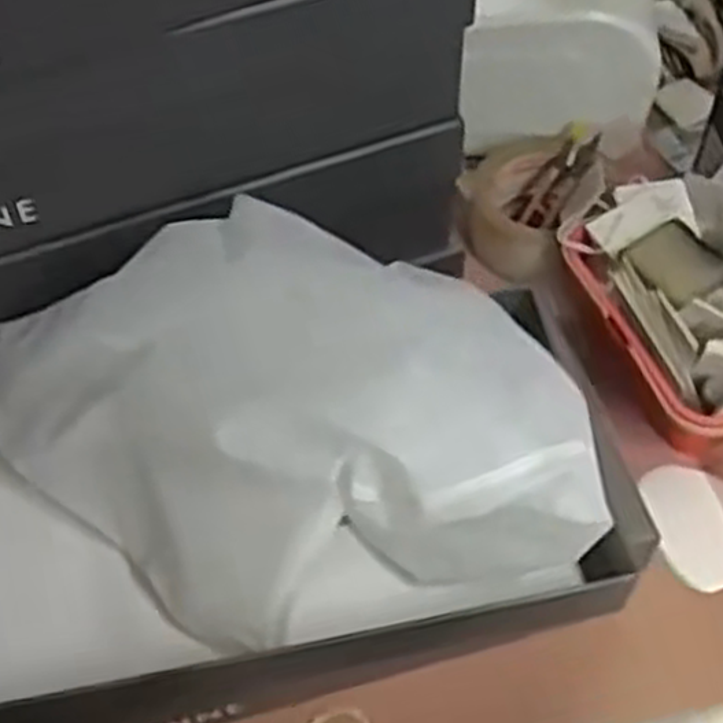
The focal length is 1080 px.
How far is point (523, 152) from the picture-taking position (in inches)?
28.97

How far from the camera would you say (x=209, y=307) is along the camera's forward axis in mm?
408

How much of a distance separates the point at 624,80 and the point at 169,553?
438 mm

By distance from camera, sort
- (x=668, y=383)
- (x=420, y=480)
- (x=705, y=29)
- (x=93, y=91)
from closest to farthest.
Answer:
(x=420, y=480) < (x=93, y=91) < (x=668, y=383) < (x=705, y=29)

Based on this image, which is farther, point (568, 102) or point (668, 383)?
point (568, 102)

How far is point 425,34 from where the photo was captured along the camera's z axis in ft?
1.556

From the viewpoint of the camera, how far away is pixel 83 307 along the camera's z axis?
453mm

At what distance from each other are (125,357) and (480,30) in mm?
340

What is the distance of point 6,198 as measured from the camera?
452 millimetres

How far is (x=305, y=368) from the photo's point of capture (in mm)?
386

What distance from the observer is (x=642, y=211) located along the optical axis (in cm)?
66.2

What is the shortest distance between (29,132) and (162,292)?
86 millimetres

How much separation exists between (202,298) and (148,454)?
0.262ft

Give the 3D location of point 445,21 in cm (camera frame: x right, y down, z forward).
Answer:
(3.7, -15.2, 47.5)

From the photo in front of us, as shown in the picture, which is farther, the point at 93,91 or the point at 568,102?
the point at 568,102

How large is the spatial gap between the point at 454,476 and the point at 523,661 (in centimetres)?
22.8

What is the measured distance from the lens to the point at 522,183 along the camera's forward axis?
29.13 inches

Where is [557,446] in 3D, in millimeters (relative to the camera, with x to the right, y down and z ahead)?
(72, 31, 394)

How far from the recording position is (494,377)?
40.4cm

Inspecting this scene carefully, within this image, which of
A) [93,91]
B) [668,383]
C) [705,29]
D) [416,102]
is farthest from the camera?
[705,29]

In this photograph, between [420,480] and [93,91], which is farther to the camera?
[93,91]

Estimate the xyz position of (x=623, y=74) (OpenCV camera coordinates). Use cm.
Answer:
(17.2, -18.8, 69.8)

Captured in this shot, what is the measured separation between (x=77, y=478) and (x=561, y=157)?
408 millimetres
